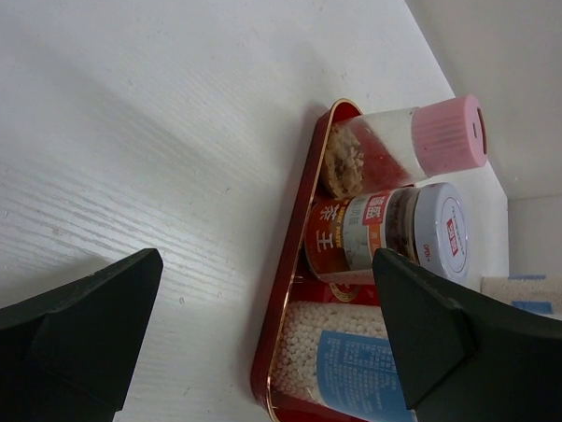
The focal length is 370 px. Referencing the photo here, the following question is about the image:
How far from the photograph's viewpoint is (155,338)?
0.573 feet

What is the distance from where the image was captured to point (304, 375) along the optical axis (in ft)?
0.65

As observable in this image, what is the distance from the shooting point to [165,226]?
18.5 cm

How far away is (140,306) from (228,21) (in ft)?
0.62

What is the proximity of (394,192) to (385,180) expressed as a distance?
4.1 cm

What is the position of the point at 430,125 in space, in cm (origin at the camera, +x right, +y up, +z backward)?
(9.3, 5.3, -22.7)

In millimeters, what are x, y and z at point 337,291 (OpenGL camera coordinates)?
(45, -64, -287)

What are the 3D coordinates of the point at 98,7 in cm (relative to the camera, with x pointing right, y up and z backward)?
(-8.6, 9.6, -17.1)

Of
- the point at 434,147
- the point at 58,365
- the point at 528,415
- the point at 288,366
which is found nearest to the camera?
the point at 528,415

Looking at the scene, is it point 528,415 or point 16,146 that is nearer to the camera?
point 528,415

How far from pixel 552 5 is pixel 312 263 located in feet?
1.58

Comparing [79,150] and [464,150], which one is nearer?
[79,150]

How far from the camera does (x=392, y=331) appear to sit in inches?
4.93

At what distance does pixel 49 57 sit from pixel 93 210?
2.64 inches

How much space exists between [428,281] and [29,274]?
0.475ft

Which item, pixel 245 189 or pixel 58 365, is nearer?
pixel 58 365

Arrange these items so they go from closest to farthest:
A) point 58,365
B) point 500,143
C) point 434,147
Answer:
point 58,365 < point 434,147 < point 500,143

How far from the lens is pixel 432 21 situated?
0.52m

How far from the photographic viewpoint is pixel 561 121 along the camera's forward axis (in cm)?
62.3

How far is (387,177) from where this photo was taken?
0.26 meters

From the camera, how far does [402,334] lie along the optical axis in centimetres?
11.5

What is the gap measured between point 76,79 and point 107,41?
2.7 cm

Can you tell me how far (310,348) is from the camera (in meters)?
0.20
